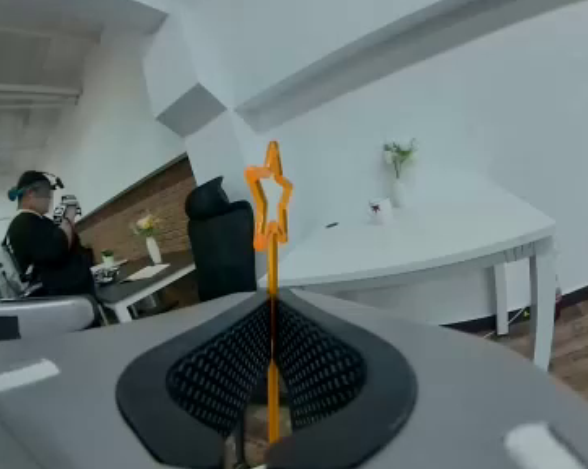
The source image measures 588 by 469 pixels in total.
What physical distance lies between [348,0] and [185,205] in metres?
1.22

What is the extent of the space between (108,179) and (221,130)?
1.69 m

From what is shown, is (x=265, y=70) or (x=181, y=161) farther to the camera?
(x=181, y=161)

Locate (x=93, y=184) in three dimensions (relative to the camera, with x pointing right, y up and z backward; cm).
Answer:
(-223.1, 45.3, -219.1)

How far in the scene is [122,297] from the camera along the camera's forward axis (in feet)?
3.68

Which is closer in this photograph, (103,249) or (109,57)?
(109,57)

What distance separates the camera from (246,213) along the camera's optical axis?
1.03 m

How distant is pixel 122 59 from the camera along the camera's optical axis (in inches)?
56.67

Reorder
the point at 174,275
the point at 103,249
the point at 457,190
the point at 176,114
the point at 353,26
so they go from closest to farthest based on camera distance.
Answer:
the point at 353,26 < the point at 457,190 < the point at 176,114 < the point at 174,275 < the point at 103,249

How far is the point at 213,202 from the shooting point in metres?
1.08

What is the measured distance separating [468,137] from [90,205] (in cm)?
351.4

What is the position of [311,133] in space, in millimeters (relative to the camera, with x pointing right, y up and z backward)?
(91, 491, -1136)

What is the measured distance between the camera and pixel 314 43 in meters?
0.82

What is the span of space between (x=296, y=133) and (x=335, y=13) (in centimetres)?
59.6

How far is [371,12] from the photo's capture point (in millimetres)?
684

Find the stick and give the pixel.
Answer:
(272, 247)

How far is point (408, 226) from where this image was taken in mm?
798

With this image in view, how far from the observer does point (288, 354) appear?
0.10 metres
